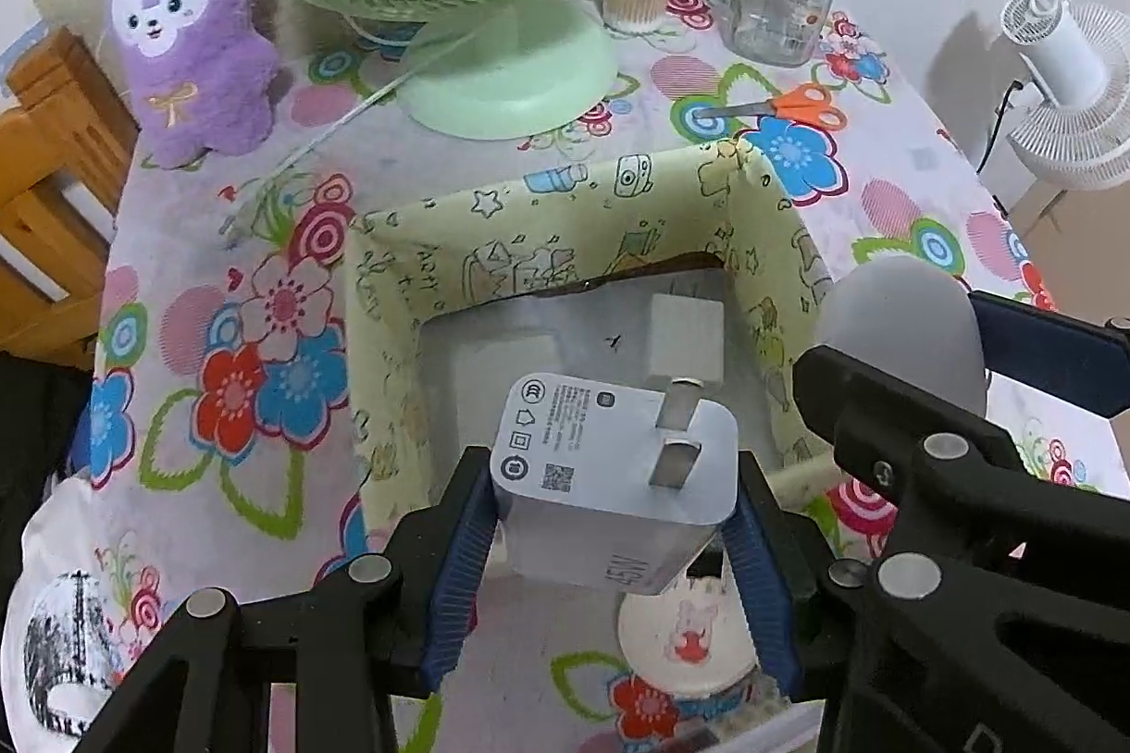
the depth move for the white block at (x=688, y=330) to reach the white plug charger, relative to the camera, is closer
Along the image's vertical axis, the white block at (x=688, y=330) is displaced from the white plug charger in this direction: up.
